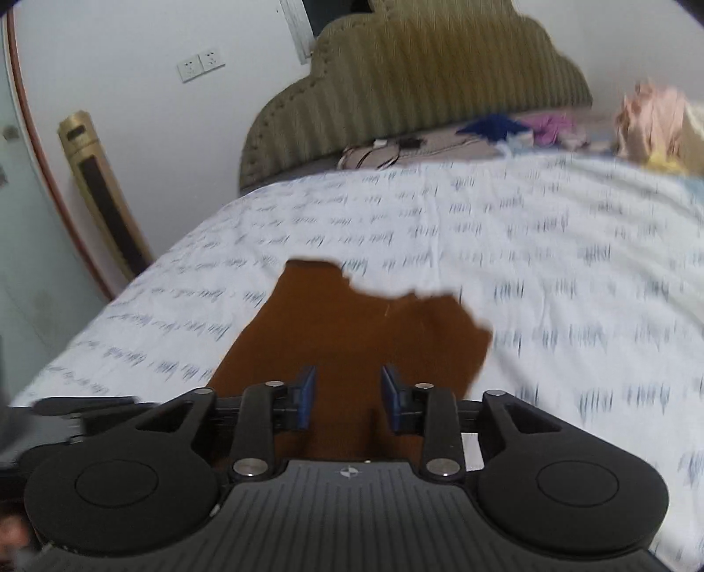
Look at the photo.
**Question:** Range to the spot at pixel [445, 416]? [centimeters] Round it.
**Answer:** approximately 8 cm

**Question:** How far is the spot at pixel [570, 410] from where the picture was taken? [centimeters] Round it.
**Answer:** approximately 18 cm

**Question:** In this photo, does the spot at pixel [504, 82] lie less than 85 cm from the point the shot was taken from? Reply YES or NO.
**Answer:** NO

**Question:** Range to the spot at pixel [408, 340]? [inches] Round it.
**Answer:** approximately 10 in

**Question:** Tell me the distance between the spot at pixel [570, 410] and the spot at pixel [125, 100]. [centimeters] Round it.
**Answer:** approximately 142 cm

